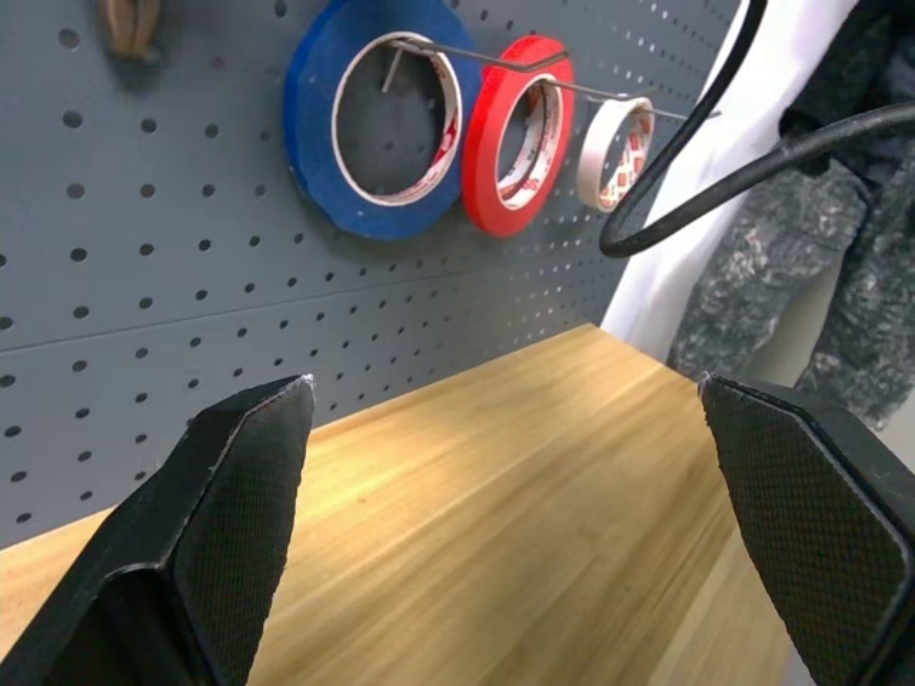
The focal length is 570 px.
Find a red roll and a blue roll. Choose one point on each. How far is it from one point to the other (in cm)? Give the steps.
Red roll: pixel (503, 206), depth ≈ 36.0 cm
Blue roll: pixel (350, 27), depth ≈ 23.3 cm
Difference in the image plane ≈ 8.6 cm
Depth difference = 36.0 - 23.3 = 12.7 cm
Distance = √(difference in the image plane² + depth difference²) = √(8.6² + 12.7²) = 15.3 cm
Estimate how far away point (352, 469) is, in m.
0.360
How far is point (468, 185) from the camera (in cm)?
32.9
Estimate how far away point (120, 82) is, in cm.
19.4
